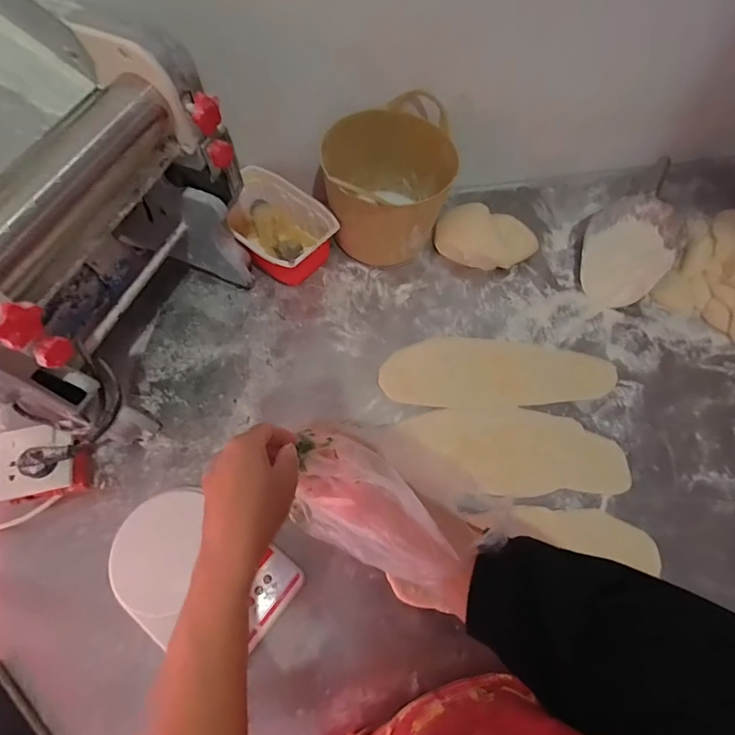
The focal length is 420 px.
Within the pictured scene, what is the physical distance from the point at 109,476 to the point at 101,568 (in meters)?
0.116

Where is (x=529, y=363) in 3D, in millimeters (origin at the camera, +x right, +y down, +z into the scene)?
(255, -6, 657)

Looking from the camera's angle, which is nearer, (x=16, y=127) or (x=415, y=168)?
(x=16, y=127)

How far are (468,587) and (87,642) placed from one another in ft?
1.478

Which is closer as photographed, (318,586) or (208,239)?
(318,586)

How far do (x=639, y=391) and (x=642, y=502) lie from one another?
0.179m

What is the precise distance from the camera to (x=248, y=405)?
2.013 ft

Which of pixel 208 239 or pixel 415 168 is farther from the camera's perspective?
pixel 415 168

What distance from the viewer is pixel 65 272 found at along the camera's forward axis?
0.400 metres

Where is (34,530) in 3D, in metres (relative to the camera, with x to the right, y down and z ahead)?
(-0.418, 0.205, 0.521)

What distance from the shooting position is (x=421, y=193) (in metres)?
0.763

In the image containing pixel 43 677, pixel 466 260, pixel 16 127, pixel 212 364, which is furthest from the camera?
pixel 466 260

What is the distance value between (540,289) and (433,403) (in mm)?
300

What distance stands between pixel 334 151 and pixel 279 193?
5.08 inches

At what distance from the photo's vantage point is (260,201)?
756 mm

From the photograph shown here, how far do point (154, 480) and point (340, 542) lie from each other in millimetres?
294

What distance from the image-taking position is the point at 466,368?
64.1cm

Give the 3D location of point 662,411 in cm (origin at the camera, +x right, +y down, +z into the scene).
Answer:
(45.8, 6.8, 63.9)

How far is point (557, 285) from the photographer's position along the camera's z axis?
73.2 cm

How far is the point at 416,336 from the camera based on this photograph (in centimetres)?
67.6

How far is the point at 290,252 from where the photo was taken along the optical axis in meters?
0.746

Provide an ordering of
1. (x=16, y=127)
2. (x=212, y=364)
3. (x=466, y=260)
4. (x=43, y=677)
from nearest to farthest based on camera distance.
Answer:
(x=16, y=127) → (x=43, y=677) → (x=212, y=364) → (x=466, y=260)

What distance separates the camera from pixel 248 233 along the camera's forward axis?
0.755 meters
